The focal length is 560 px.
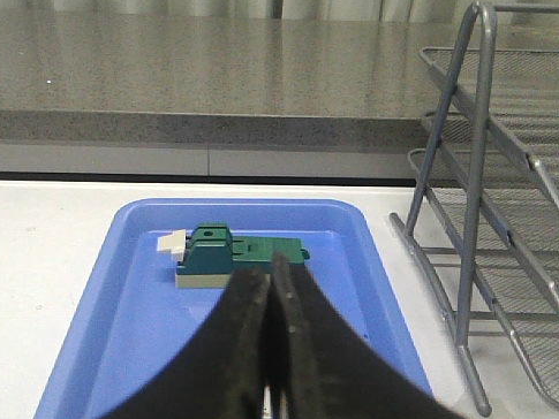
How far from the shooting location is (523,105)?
1.853ft

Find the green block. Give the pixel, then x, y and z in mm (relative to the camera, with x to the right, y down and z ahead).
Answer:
[239,257], at (-37, 44, 521)

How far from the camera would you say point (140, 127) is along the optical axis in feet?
2.238

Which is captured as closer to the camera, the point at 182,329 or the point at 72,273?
the point at 182,329

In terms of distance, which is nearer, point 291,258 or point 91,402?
point 91,402

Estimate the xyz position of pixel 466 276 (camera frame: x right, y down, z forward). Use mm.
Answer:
(145, 52, 447)

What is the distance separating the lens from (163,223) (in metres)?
0.611

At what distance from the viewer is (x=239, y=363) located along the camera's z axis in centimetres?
8.1

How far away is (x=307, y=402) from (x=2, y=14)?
1263 millimetres

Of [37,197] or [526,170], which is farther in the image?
[37,197]

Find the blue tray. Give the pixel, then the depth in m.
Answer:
(129, 315), 0.495 m

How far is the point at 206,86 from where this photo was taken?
30.37 inches

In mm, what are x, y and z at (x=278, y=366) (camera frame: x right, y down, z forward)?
(0, 28, 104)

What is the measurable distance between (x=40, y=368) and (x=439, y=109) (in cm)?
39.6

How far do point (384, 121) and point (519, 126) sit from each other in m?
0.199

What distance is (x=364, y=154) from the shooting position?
716 millimetres

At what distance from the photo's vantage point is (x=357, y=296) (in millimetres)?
527

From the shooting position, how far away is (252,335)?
93 millimetres

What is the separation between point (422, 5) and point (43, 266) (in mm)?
1006
